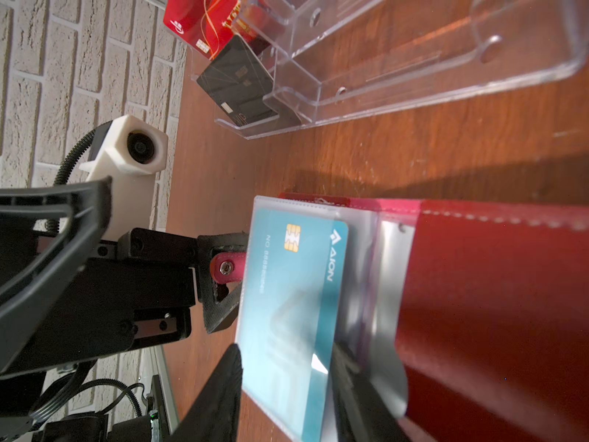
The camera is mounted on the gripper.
Tell me which way the red leather-like card holder @ (520, 306) should move sideways to be centred in the frame. Return JSON. Answer: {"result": "left"}
Can you tell me if the teal chip card @ (291, 306) is right or left of the red leather-like card holder @ (520, 306) in this shot? Return JSON. Answer: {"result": "left"}
Considering only down and up in the image, which one backs the gripper off from the red leather-like card holder @ (520, 306)? Return JSON. Answer: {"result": "down"}
The teal chip card @ (291, 306) stays put while the red leather-like card holder @ (520, 306) is moved to it. Is that move closer to the camera or farther from the camera? Return JSON. Answer: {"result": "farther"}
